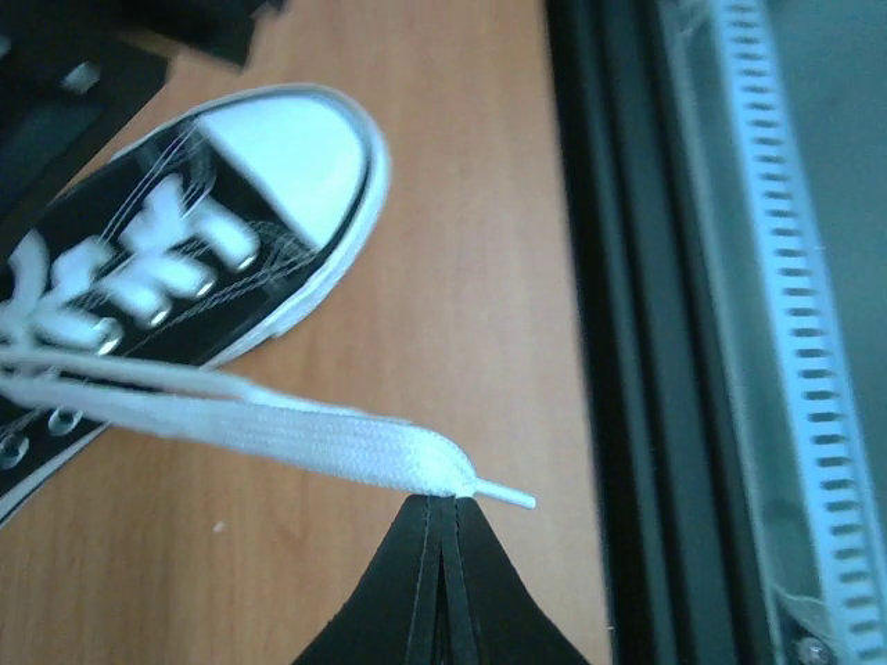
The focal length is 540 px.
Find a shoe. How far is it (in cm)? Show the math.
Pixel: (201, 243)
Edges: (43, 346), (378, 128)
Apparent size = sqrt((378 - 43)**2 + (346 - 128)**2) = 400 px
Actual size ~ 13.5 cm
Distance = focal length * actual size / apparent size = 540 * 13.5 / 400 = 18.2 cm
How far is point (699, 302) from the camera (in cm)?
27.0
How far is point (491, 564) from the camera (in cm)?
6.8
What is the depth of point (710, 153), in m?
0.293
